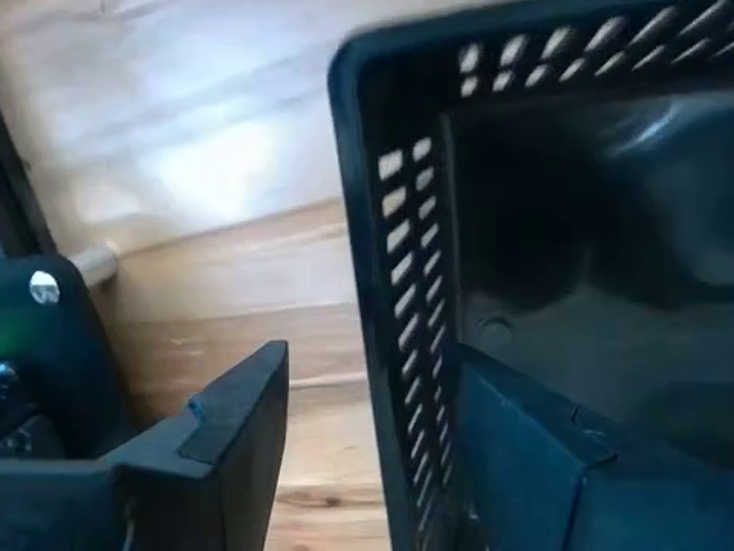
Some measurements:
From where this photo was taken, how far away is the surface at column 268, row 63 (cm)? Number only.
12.8
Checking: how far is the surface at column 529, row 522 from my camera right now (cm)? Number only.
7.2
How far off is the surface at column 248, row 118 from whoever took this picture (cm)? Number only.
13.3
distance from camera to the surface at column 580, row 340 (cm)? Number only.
13.9
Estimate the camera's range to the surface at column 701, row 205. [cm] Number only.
12.3
